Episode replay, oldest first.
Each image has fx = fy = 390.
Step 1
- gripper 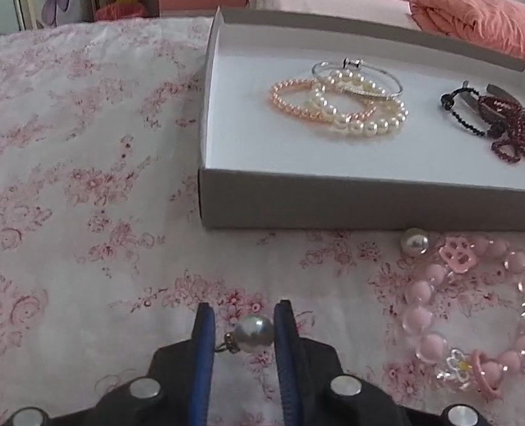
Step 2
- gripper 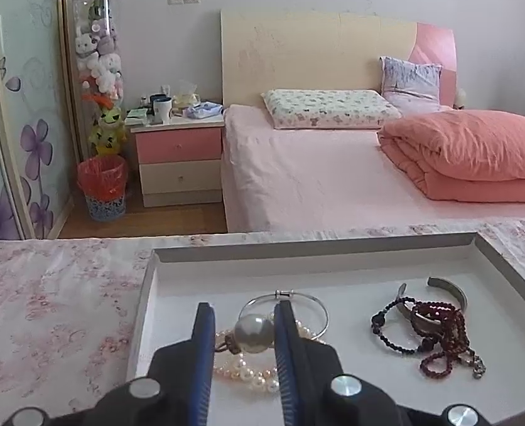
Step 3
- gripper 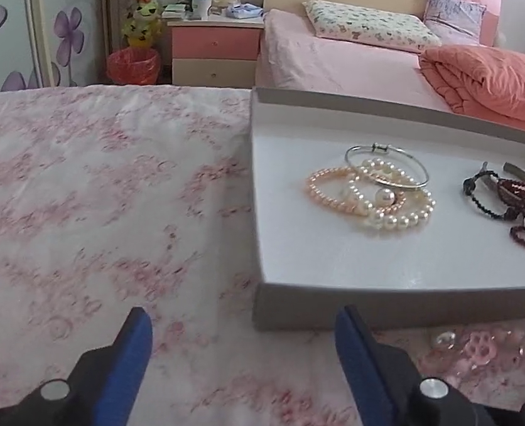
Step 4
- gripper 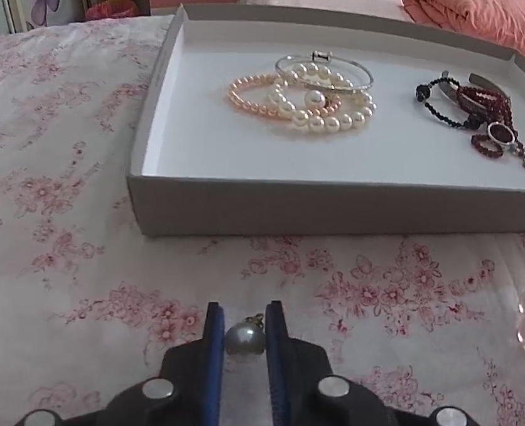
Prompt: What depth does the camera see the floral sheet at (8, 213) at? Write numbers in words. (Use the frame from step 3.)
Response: twenty-two centimetres

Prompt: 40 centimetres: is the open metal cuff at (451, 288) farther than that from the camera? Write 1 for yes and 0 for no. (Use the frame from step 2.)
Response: 0

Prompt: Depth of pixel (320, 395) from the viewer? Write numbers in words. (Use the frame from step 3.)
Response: sixteen centimetres

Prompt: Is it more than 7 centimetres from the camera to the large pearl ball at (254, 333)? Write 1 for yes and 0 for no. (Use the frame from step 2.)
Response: 1

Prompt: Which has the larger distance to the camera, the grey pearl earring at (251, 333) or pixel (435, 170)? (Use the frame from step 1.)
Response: pixel (435, 170)

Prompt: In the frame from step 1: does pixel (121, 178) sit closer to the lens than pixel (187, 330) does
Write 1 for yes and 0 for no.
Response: 0

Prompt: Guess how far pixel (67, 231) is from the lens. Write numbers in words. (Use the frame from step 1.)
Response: sixteen centimetres

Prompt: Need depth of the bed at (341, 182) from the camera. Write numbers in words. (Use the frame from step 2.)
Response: one hundred twenty-eight centimetres

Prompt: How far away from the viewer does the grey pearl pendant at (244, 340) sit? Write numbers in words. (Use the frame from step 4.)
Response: twelve centimetres

